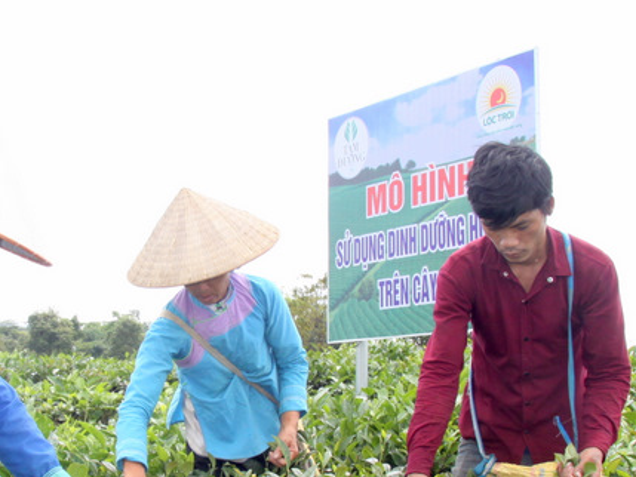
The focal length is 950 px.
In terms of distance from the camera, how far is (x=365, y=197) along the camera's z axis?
6924 mm

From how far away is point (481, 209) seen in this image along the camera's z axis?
10.0ft

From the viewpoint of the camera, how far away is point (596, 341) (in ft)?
10.8

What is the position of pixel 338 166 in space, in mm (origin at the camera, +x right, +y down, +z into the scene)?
(140, -522, 7125)

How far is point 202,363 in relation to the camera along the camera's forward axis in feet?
12.6

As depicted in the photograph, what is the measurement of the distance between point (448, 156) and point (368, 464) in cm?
308

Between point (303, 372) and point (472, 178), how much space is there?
51.1 inches

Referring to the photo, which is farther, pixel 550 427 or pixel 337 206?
pixel 337 206

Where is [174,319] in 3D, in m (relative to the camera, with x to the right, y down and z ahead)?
(-0.58, 0.33, 3.80)

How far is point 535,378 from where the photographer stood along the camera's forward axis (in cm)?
336

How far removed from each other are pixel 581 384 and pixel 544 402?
0.52ft

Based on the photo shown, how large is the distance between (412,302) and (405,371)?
0.46 m

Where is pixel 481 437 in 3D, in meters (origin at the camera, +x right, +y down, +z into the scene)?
(0.58, 0.72, 3.46)

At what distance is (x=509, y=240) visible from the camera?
10.2 feet

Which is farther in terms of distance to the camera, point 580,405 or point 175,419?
point 175,419

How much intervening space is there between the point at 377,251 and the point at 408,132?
2.75 ft

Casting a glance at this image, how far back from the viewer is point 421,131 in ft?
21.6

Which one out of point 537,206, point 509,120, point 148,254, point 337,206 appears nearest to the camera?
point 537,206

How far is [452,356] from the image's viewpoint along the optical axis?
3224mm

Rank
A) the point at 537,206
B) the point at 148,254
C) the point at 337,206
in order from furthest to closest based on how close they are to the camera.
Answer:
the point at 337,206, the point at 148,254, the point at 537,206

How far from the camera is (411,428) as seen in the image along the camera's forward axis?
10.3 feet

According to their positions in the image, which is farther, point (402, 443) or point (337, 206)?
point (337, 206)

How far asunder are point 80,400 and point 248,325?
9.39 feet
